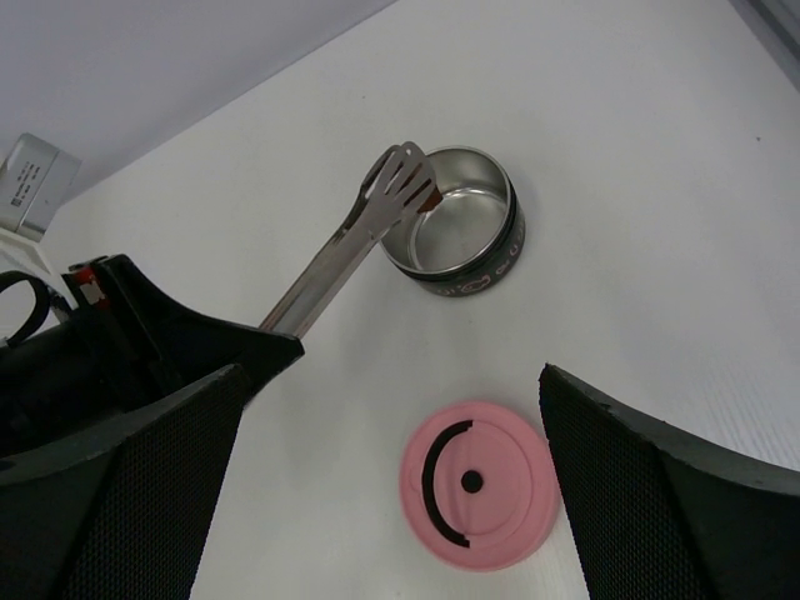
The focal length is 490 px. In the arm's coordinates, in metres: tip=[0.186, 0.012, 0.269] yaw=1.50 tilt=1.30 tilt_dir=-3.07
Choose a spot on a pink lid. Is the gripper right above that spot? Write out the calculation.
Pink lid: at (481, 480)
Going straight down, the gripper lands at: (544, 452)
Gap right in the picture ≈ -0.046 m
Gap up in the picture ≈ -0.019 m
Picture right, in the arm's axes = (cos(yaw), sin(yaw)) = (cos(1.50), sin(1.50)) = (0.071, 0.997)
Picture up, in the arm's axes = (-sin(yaw), cos(yaw)) = (-0.997, 0.071)
Move = gap right × picture right + gap up × picture up = -0.046 × (0.071, 0.997) + (-0.019) × (-0.997, 0.071) = (0.016, -0.047) m
Goal = tip + move = (0.186, 0.012) + (0.016, -0.047) = (0.202, -0.035) m
Length of the move = √(0.016² + (-0.047)²) = 0.050 m
Lined up (within 0.02 m)? 0.050 ≥ 0.02, so no
